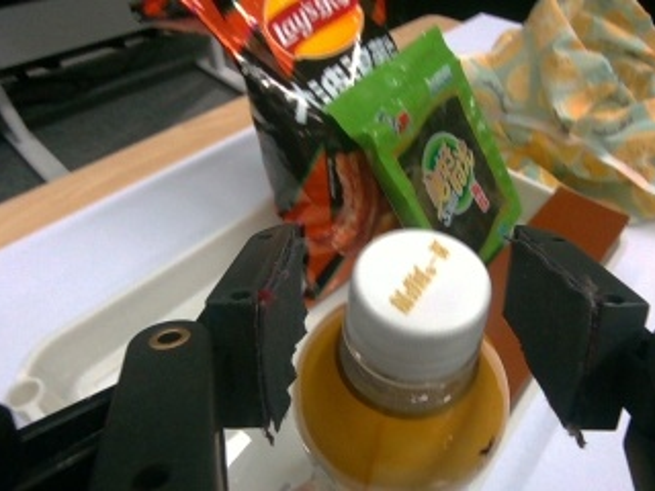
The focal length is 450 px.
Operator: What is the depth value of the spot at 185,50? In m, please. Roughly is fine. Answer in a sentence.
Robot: The camera is separated from the spot at 185,50 by 2.05m.
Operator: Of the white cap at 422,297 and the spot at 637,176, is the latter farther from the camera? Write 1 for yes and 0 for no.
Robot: 1
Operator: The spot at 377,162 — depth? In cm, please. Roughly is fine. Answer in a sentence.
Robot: From where the picture was taken, the spot at 377,162 is about 24cm away.
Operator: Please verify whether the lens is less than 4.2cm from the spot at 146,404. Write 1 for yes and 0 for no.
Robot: 0
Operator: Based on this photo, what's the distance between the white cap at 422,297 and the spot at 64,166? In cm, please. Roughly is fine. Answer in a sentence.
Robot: The straight-line distance between the white cap at 422,297 and the spot at 64,166 is 160cm.
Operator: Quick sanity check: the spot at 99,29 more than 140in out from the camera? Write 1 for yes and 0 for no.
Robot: 0
